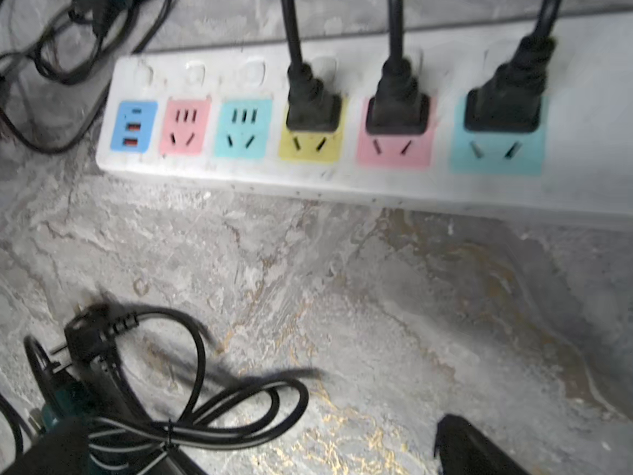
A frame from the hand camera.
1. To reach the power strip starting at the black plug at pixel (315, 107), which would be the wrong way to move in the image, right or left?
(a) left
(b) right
(b) right
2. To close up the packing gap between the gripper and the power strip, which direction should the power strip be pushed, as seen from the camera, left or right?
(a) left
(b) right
(b) right
